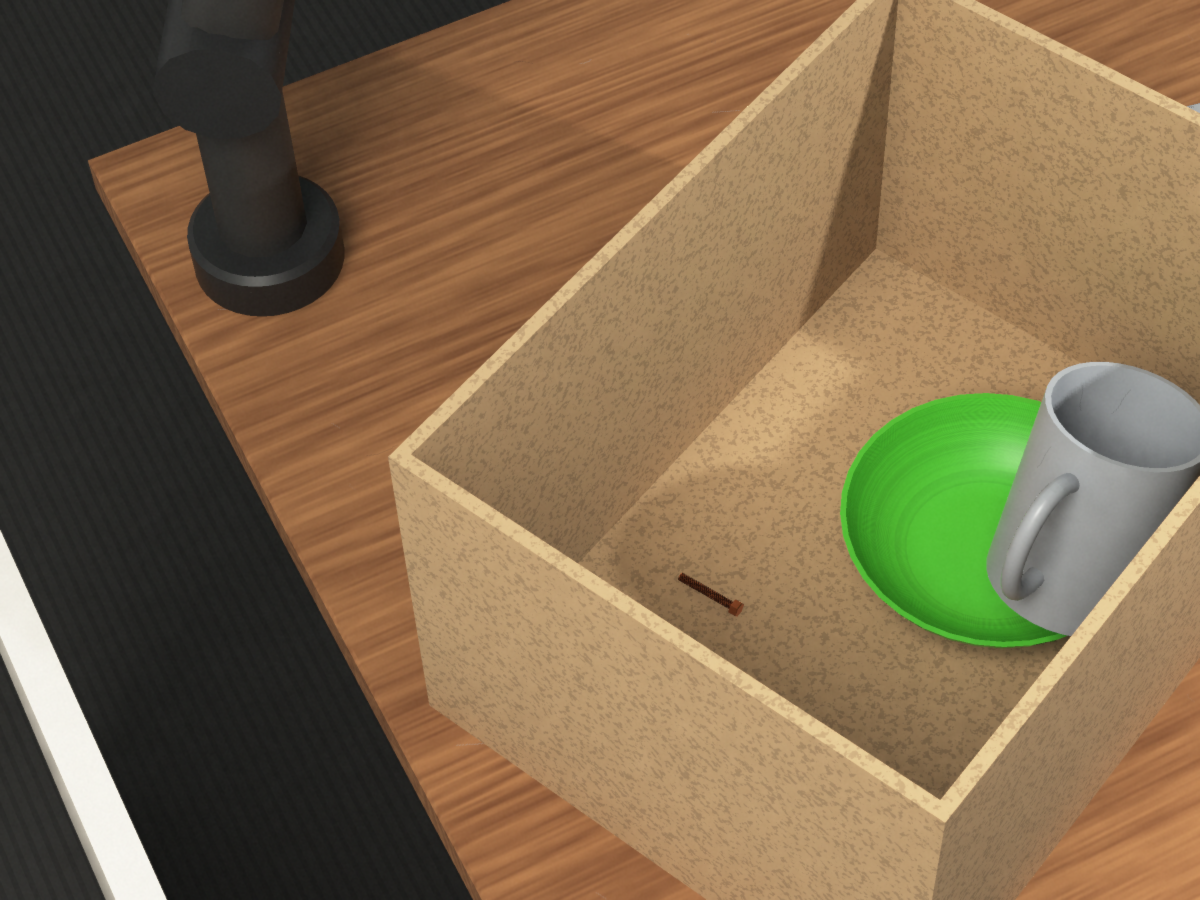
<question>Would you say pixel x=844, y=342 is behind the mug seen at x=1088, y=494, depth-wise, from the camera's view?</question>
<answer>yes</answer>
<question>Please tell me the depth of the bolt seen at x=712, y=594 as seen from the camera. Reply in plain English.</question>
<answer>Looks like 134 centimeters.</answer>
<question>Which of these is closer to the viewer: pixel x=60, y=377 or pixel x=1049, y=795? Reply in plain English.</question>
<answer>The closer one is pixel x=1049, y=795.</answer>
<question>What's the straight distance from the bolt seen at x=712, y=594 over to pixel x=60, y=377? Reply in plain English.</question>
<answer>119 centimeters or so.</answer>
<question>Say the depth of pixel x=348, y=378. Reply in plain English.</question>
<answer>Maybe 144 centimeters.</answer>
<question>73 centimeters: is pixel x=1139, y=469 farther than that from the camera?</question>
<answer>yes</answer>
